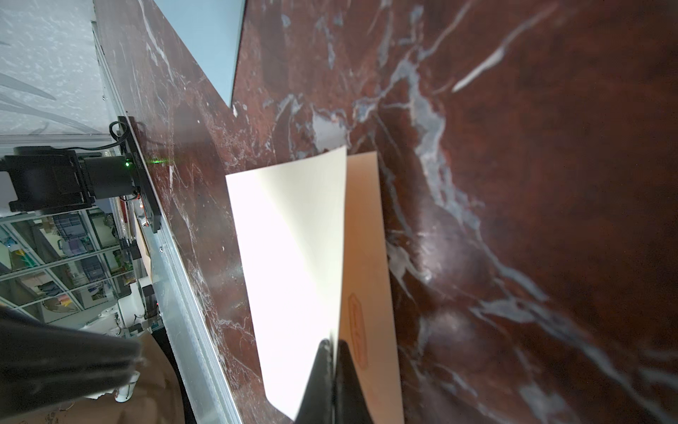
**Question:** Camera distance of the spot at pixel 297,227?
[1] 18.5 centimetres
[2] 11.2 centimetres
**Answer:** 2

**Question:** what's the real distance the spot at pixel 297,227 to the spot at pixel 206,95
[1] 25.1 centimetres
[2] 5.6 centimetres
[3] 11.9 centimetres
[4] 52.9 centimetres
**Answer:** 3

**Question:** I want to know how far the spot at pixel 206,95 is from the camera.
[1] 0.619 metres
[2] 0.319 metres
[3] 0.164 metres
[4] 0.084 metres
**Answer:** 3

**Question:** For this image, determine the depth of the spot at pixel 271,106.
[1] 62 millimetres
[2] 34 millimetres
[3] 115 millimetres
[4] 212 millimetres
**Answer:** 3

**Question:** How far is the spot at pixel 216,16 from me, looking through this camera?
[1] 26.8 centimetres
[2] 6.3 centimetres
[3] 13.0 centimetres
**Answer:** 3

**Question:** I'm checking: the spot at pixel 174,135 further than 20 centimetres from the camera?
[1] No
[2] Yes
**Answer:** 2

